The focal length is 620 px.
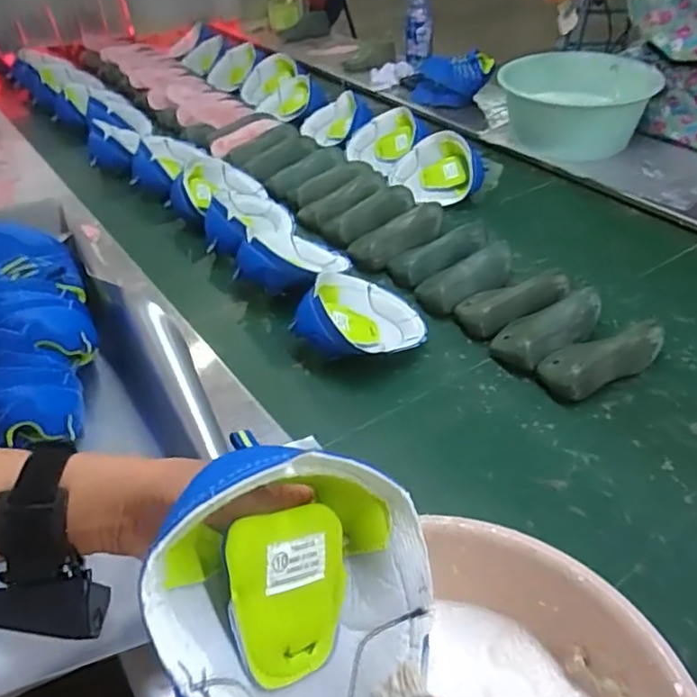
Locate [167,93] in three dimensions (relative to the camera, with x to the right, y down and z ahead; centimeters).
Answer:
(-43.4, -61.5, 155.1)

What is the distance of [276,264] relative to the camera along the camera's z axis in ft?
2.929

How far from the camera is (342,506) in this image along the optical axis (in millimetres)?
333

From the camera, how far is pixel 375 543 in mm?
328

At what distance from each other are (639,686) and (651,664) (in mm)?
20

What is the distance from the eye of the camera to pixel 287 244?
1024mm

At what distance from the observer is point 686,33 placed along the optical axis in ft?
3.841

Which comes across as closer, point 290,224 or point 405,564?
point 405,564

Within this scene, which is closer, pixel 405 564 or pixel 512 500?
pixel 405 564

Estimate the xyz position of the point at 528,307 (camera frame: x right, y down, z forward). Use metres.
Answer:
(0.249, -0.056, 0.855)

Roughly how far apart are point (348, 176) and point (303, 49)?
3.570 feet

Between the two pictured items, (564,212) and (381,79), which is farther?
(381,79)

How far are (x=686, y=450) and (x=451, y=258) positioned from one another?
1.420 ft

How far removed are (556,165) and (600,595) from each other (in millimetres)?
1069

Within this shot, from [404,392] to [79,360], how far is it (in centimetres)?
39.0

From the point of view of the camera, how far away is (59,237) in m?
0.890

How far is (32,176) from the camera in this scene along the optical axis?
4.421 feet

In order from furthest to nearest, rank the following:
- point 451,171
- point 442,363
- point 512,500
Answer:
point 451,171
point 442,363
point 512,500

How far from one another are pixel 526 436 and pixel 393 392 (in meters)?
0.170

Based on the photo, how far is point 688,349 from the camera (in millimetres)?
827

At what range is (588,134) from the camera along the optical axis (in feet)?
4.195

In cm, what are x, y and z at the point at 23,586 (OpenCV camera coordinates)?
(-17.7, 13.0, 34.1)

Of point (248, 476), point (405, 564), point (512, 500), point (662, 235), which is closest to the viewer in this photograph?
point (248, 476)
